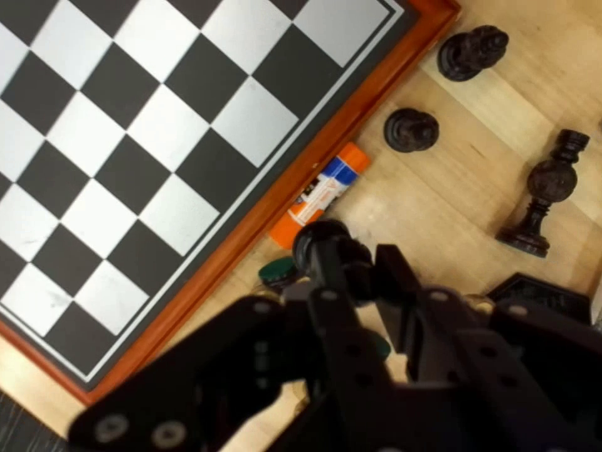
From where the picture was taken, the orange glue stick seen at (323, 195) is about 12 inches away.
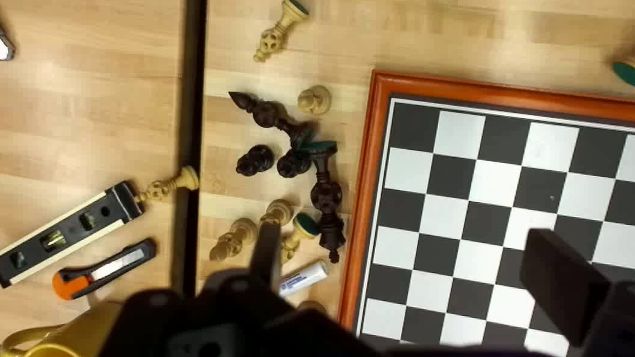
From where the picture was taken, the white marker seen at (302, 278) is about 19 inches away.
